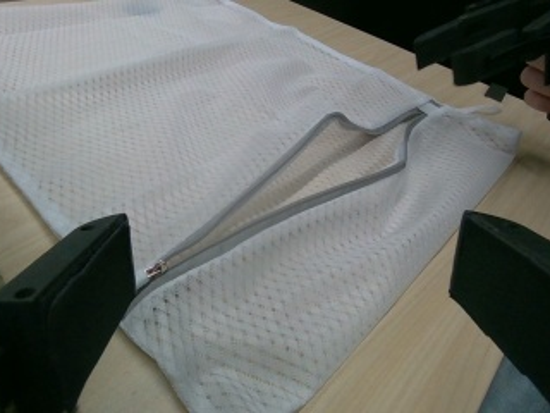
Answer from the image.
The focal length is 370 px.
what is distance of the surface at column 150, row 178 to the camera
Somewhere near 0.251 meters.

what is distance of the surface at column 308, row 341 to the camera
Somewhere near 0.188 meters.

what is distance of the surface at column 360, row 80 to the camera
Somewhere near 0.414 meters.

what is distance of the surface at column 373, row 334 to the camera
Somewhere near 0.202 meters.

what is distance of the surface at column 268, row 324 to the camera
Somewhere near 0.190 meters.

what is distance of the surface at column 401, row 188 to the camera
Somewhere near 0.295 meters.

